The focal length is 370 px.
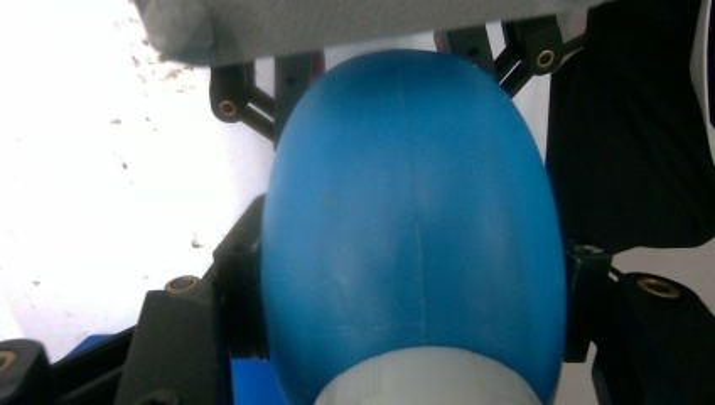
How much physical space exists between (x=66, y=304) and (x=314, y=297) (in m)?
0.36

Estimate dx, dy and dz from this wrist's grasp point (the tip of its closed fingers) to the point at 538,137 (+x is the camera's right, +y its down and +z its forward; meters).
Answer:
(0.109, -0.050, 0.125)

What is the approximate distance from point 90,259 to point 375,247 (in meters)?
0.33

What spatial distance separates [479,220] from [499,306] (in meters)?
0.01

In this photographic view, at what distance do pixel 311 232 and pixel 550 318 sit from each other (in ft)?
0.15

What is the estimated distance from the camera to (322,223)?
65 millimetres

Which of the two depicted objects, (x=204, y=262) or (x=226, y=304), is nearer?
(x=226, y=304)

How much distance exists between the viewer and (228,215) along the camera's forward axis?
0.896 ft

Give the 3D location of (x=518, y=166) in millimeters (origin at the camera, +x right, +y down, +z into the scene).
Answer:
(30, -7, 68)

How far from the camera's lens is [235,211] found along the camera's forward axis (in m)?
0.27

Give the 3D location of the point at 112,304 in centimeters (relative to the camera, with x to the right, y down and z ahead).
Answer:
(-21.1, 8.7, 31.2)

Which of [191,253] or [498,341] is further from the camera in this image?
[191,253]

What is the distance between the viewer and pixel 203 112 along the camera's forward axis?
246 millimetres

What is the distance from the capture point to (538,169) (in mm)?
71

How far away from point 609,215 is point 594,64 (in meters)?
0.14

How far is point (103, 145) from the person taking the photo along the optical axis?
26.0 cm

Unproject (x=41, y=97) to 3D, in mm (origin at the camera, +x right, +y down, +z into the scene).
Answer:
(-218, -73, 250)

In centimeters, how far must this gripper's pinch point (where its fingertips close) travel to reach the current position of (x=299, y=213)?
5.0

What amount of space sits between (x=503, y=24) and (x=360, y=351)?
10.0cm

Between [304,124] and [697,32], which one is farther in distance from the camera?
[697,32]

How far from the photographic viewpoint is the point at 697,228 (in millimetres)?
342

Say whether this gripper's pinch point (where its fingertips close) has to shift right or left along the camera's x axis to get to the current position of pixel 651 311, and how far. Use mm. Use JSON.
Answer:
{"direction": "right", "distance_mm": 42}

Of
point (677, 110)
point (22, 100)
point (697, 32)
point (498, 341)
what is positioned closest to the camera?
point (498, 341)

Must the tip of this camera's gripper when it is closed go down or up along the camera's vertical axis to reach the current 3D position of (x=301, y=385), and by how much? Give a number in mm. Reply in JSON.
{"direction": "down", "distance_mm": 26}

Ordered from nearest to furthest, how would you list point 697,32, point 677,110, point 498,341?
point 498,341 < point 697,32 < point 677,110

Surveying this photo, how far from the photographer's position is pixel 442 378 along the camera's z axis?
0.05 meters

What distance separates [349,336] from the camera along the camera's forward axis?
0.06 metres
